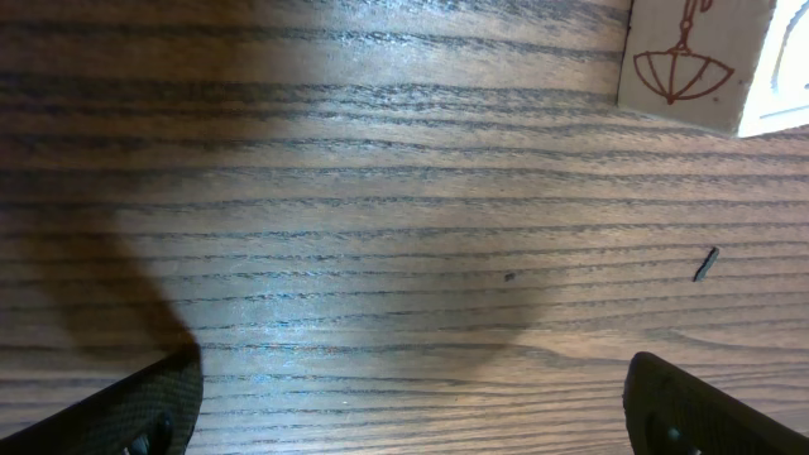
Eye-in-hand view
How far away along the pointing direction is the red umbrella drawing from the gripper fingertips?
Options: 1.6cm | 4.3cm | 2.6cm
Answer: 1.6cm
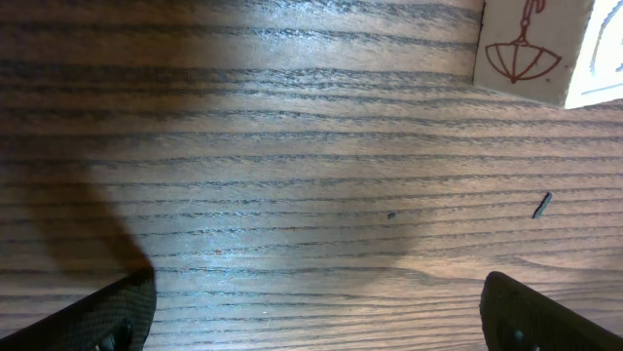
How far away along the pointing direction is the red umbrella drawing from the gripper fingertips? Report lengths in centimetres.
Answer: 1.5cm
